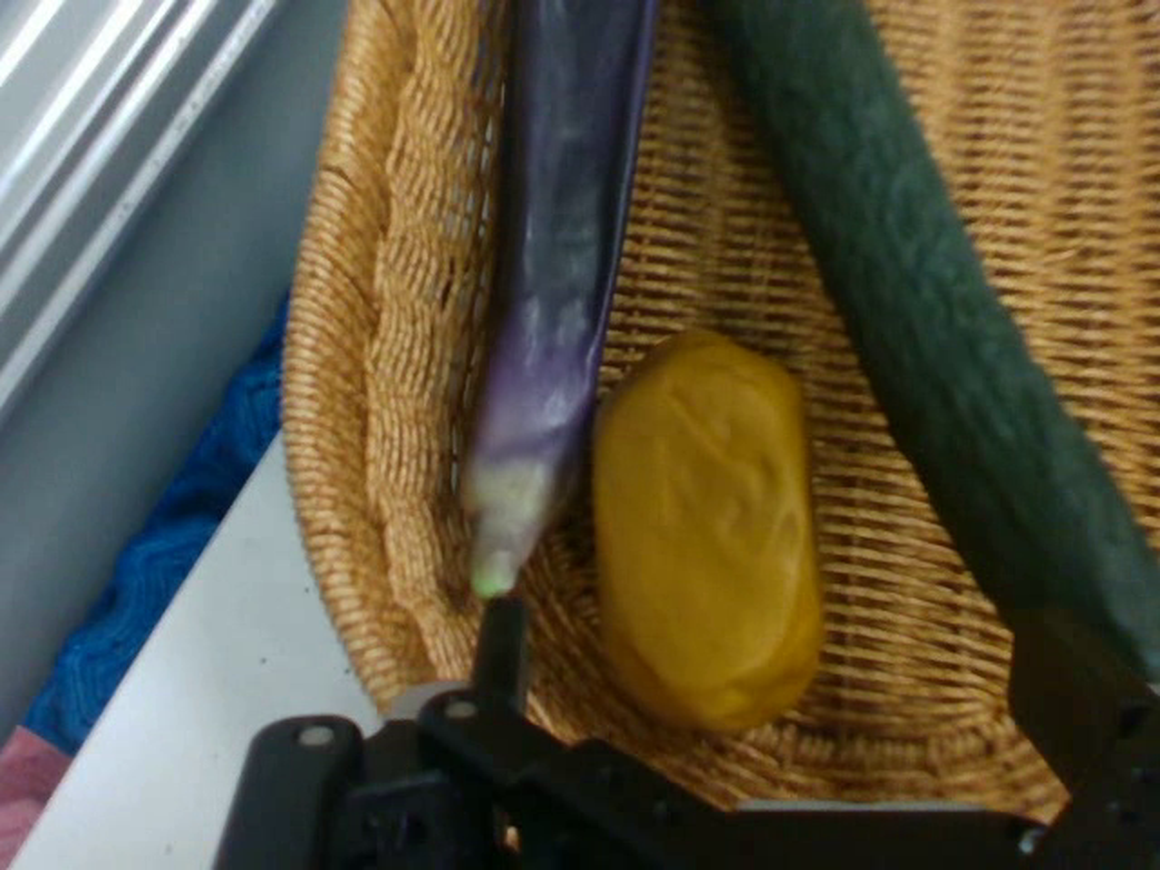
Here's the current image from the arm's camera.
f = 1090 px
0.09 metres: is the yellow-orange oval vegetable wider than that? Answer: No.
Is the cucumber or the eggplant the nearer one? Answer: cucumber
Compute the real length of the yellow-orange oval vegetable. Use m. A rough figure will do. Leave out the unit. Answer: 0.10
